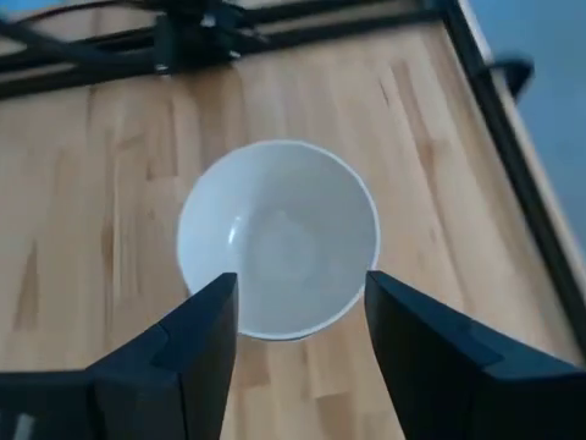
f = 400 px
Q1. Tell the distance of the fingers tips to the top bowl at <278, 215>.
A1. 9 in

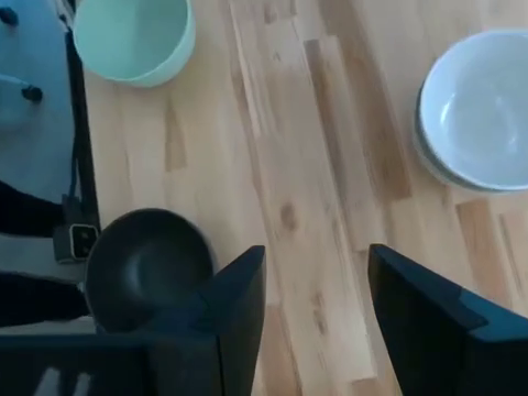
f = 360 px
Q2. Tell the distance of the fingers tips to the top bowl at <507, 103>.
A2. 16 in

